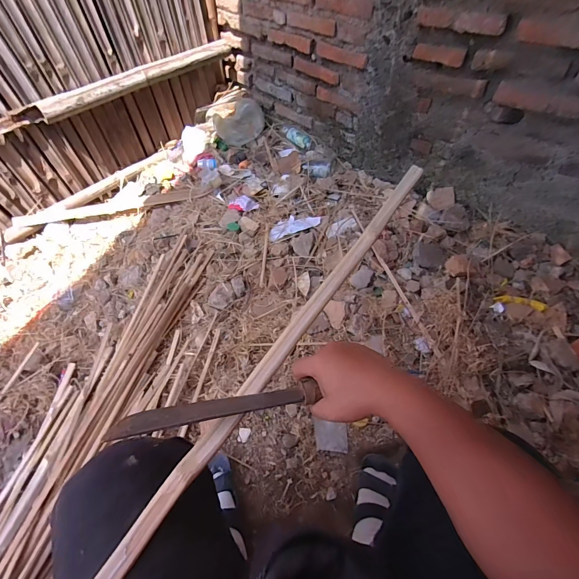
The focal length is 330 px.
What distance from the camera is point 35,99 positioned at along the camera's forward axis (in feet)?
3.369

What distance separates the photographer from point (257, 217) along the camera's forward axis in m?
1.165

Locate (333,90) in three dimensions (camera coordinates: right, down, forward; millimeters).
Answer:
(158, -714, 1181)

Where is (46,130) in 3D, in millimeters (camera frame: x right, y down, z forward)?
(-801, -524, 1084)

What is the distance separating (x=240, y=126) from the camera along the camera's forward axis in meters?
1.402

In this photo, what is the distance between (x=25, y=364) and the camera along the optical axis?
89.3 cm

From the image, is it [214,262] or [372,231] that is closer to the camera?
[372,231]

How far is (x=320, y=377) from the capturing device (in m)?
0.391

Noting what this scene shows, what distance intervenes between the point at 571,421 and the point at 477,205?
68.7 cm

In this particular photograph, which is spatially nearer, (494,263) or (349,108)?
(494,263)

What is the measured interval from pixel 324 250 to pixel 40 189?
1009 millimetres

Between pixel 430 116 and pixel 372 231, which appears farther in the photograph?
pixel 430 116

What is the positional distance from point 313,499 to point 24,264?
44.46 inches

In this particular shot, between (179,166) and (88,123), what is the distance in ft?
1.087

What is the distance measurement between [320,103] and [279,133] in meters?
0.222

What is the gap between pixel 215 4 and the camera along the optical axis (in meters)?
1.313

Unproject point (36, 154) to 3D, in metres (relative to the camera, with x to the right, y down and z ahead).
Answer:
(-0.842, -0.450, 1.093)

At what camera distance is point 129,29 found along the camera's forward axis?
1.119 m

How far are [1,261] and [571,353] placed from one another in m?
1.651

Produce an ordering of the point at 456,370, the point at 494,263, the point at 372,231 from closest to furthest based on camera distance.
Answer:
the point at 372,231, the point at 456,370, the point at 494,263

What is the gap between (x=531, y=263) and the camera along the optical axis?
0.983 meters

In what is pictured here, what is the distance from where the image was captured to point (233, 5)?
1.274m

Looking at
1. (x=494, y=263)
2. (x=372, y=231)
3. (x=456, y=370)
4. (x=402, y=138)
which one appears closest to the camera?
(x=372, y=231)
